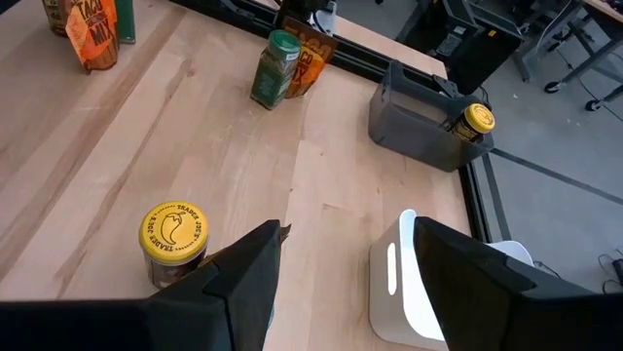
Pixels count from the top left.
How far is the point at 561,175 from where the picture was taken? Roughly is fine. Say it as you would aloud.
two hundred forty centimetres
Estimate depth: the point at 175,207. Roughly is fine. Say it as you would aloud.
twenty-five centimetres
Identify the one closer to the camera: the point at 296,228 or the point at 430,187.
the point at 296,228
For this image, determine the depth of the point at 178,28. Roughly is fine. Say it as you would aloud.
fifty-one centimetres
